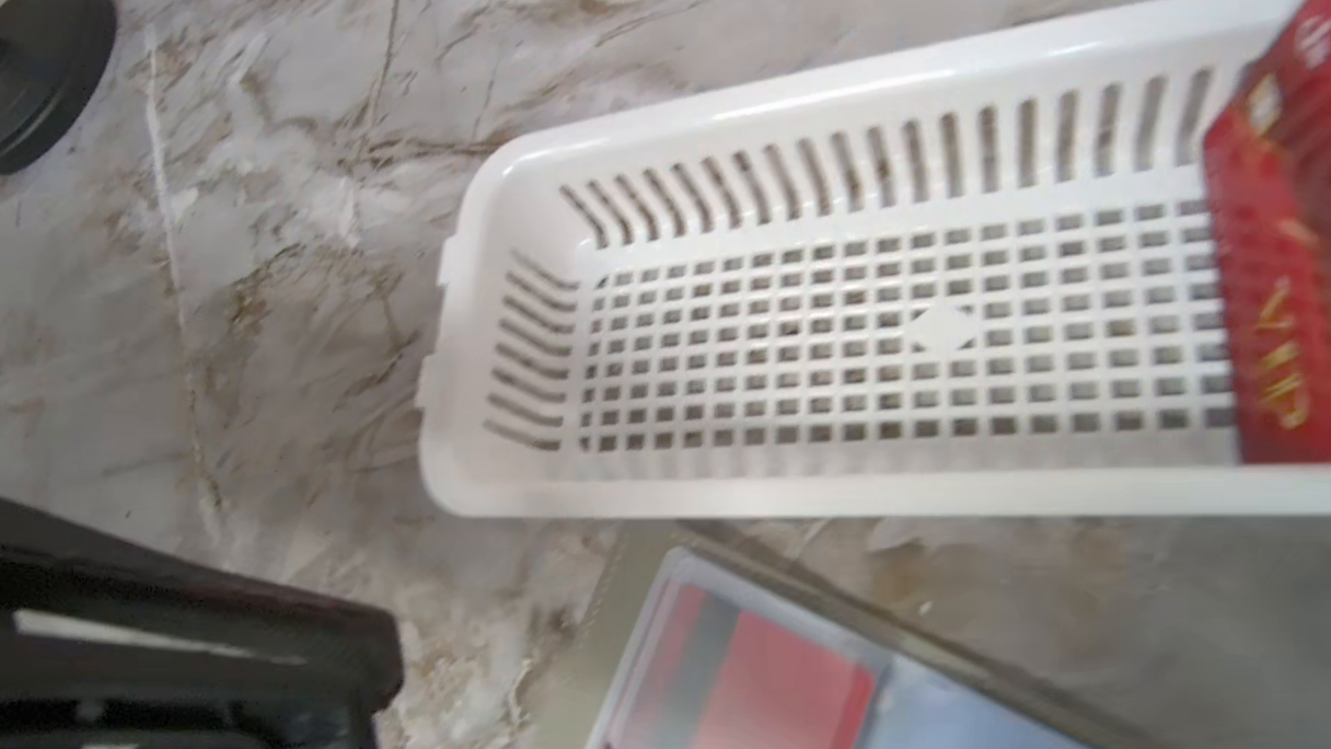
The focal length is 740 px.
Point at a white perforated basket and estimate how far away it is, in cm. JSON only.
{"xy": [852, 287], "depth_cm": 21.2}
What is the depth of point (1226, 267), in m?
0.174
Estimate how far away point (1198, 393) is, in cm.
17.6
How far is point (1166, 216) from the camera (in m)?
0.189
